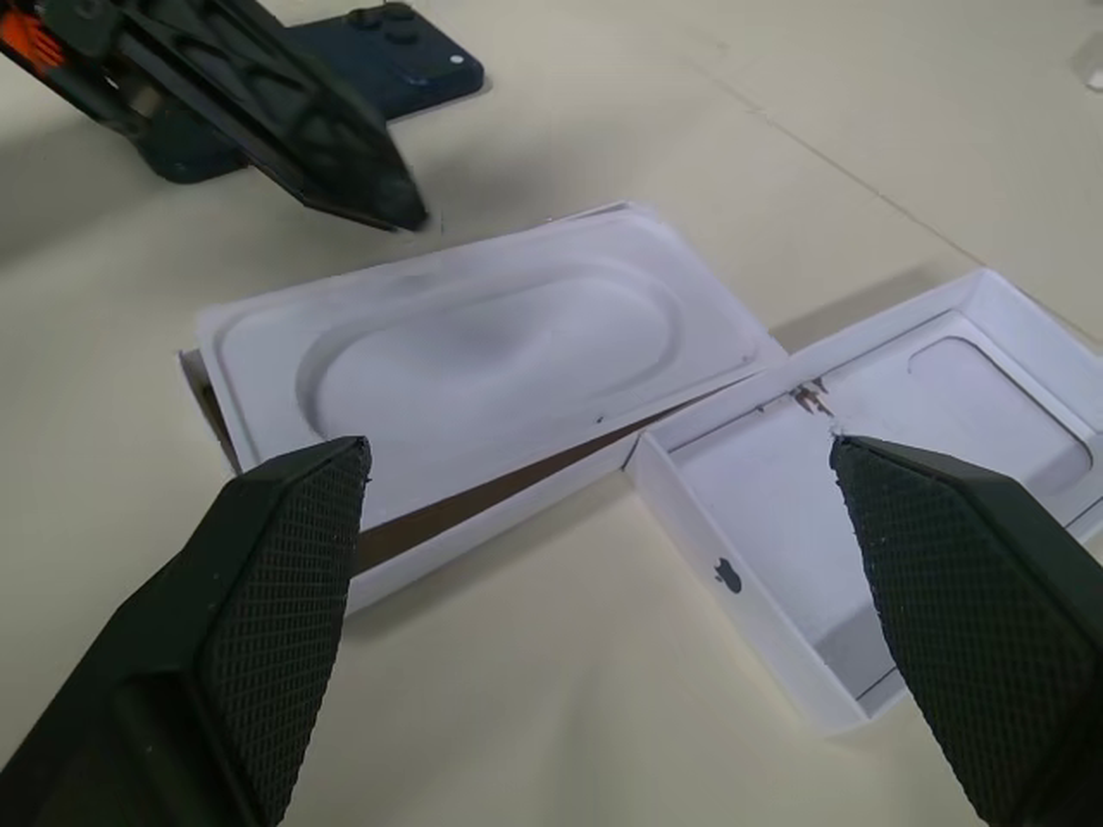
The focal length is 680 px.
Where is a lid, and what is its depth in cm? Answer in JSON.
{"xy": [485, 357], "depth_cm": 22.6}
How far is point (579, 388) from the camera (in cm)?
22.0
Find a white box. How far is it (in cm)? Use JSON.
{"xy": [962, 371], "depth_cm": 24.9}
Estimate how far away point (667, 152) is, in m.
0.313
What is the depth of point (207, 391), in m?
0.212
